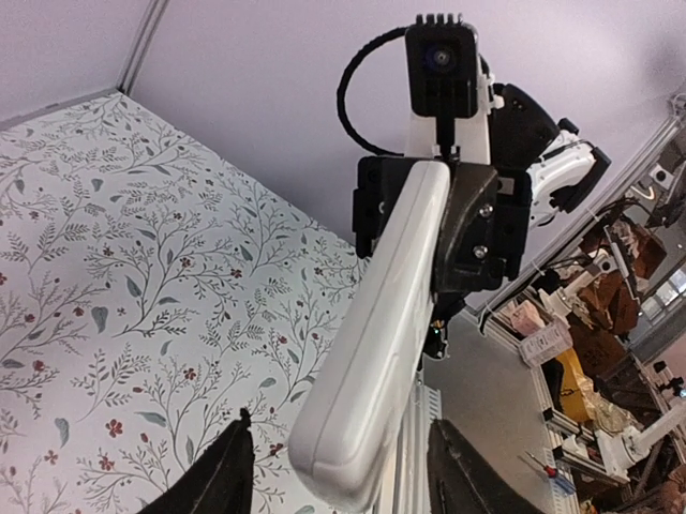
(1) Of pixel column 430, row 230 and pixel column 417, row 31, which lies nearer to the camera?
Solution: pixel column 430, row 230
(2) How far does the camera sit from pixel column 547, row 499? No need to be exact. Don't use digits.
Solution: fifty-one centimetres
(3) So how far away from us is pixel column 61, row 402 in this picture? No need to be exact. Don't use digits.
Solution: twenty-four centimetres
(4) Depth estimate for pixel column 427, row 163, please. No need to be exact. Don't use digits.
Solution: fifteen centimetres
